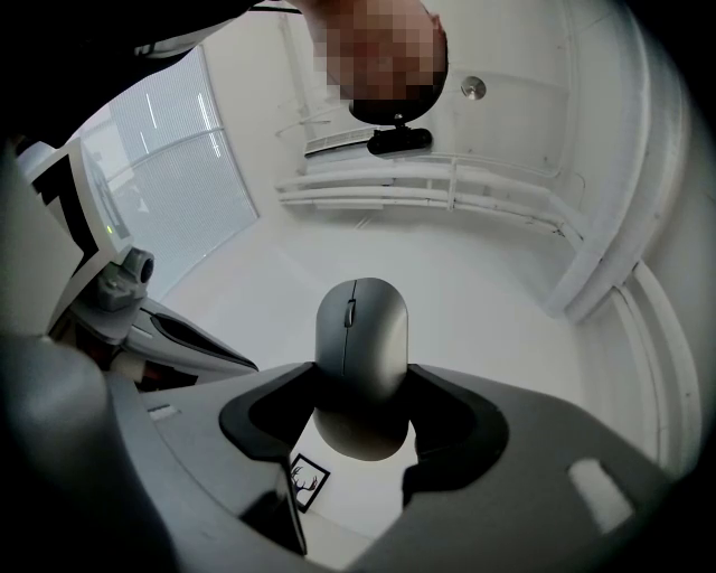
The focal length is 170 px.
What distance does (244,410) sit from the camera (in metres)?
0.049

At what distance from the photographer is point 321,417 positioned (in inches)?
3.81

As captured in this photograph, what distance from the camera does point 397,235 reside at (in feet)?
5.186

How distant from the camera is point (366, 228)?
178.0 centimetres

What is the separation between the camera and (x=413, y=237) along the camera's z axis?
150.9 cm

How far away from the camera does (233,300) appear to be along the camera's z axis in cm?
131.1

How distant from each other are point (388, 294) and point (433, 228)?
1.727 meters

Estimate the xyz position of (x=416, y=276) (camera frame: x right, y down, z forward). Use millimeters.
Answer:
(402, -51, 1146)

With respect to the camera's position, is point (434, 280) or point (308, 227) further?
point (308, 227)

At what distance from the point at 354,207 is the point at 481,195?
131.5 centimetres

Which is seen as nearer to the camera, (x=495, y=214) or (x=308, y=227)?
(x=495, y=214)

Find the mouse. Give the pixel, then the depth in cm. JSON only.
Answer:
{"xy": [363, 331], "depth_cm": 9.8}

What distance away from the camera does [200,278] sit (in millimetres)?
1381

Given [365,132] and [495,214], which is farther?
[365,132]

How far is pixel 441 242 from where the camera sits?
1.391m

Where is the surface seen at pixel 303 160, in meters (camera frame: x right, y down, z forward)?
(-0.863, -1.935, 2.239)

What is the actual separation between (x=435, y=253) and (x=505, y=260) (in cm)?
58.8

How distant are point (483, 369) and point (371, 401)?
0.878 meters
